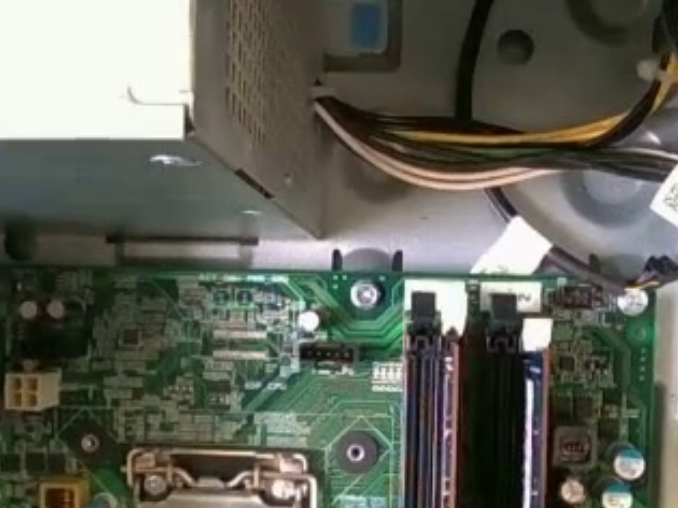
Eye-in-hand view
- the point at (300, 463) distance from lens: 229 millimeters.
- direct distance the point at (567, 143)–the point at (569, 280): 38 millimeters.
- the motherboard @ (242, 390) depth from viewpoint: 235 millimeters.
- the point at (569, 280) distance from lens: 231 millimeters.
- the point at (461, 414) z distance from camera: 217 millimeters.
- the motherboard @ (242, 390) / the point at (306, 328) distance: 28 millimeters.
